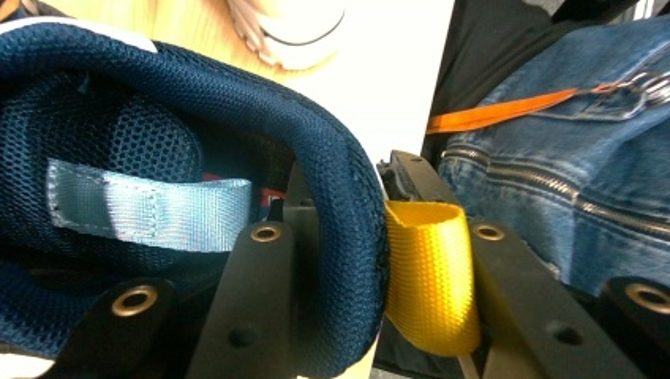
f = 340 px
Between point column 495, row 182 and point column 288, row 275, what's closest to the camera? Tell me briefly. Point column 288, row 275 sits closer.
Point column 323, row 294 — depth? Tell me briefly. Maybe 3.0 inches.
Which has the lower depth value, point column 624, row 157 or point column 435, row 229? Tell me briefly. Point column 435, row 229 sits closer.
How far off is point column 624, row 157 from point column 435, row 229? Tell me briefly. About 8.9 inches apart.
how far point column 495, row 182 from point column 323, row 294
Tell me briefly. ~10.3 inches
